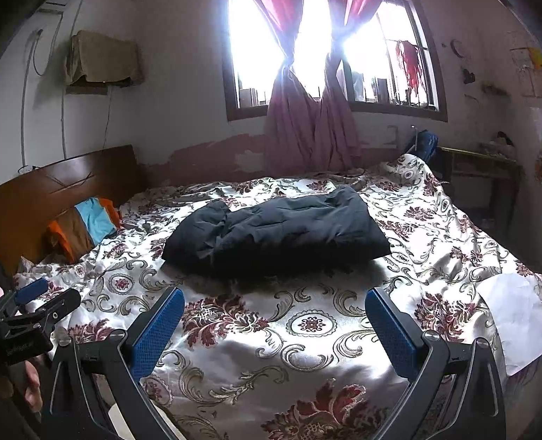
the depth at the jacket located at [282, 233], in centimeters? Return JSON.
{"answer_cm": 44.1}
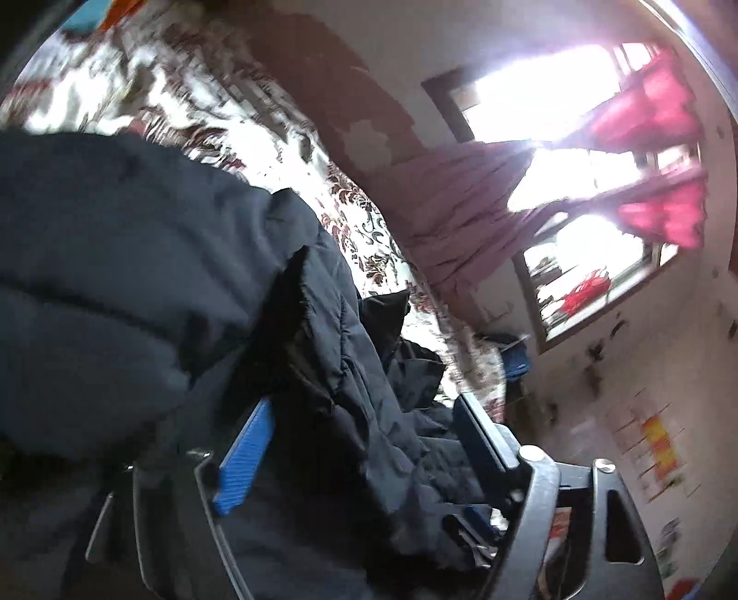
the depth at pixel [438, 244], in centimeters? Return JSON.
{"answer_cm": 109.0}
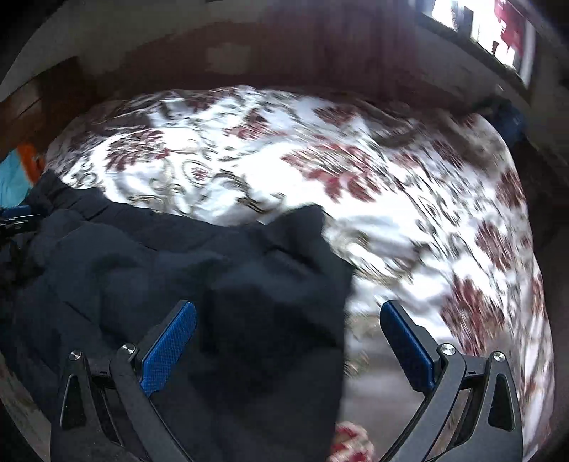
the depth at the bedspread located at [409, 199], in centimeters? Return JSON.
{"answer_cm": 28.0}
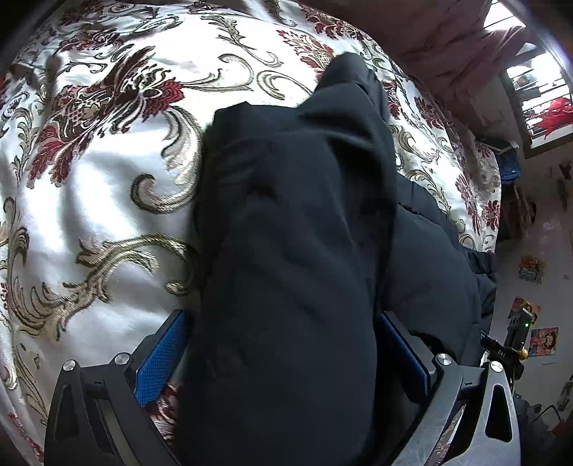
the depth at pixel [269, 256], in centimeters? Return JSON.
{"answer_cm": 7.8}
